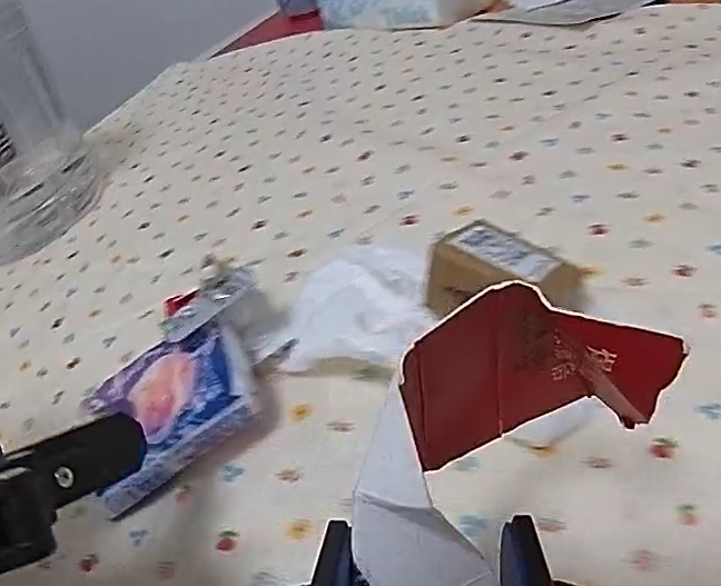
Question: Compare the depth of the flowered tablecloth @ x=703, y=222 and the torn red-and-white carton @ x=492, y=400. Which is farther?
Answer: The flowered tablecloth is deeper.

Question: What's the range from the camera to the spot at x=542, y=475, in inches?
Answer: The camera is 7.7 in from the spot at x=542, y=475.

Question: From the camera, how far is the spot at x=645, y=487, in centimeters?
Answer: It's about 18.1 cm away.

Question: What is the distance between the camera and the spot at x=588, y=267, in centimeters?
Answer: Depth: 26.6 cm.

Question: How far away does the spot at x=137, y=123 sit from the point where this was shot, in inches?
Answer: Approximately 23.6 in.

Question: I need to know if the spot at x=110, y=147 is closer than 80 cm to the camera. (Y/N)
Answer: Y

